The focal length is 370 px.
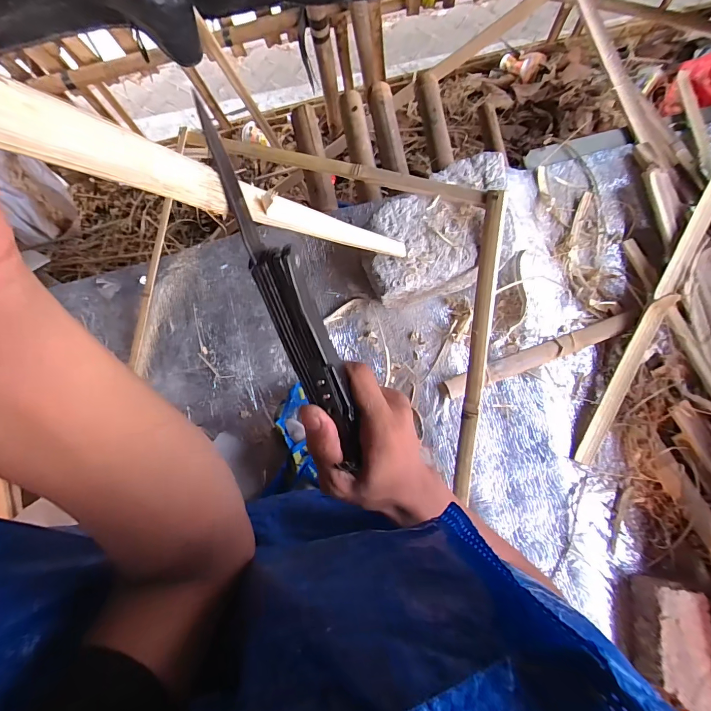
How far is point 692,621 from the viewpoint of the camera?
451 mm

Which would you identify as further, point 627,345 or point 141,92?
point 141,92

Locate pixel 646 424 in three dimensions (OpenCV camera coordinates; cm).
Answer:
(40.3, 9.6, 51.2)

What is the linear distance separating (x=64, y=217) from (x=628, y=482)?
154.0 centimetres

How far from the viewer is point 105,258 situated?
1125mm

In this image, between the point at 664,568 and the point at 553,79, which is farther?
the point at 553,79

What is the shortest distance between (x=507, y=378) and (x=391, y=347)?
171 millimetres

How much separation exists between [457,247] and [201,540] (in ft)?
1.381

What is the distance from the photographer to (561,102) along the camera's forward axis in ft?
3.401

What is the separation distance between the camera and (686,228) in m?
0.553

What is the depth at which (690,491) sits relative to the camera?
0.502 m

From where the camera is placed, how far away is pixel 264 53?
82.84 inches

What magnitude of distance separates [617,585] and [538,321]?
0.367m

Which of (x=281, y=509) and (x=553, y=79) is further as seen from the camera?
(x=553, y=79)

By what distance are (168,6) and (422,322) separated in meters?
0.655

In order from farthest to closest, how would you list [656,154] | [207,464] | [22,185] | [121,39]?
[22,185] > [121,39] > [656,154] > [207,464]

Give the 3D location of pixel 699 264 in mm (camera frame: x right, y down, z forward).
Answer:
(508, -134, 547)

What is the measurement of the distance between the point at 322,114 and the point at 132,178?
1.200 metres

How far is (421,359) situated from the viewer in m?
0.549

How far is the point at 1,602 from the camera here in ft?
0.768

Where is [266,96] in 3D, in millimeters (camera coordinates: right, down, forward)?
(-325, -946, 1351)

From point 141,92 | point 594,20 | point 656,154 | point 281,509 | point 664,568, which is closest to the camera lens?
point 281,509

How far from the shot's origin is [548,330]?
0.547 m
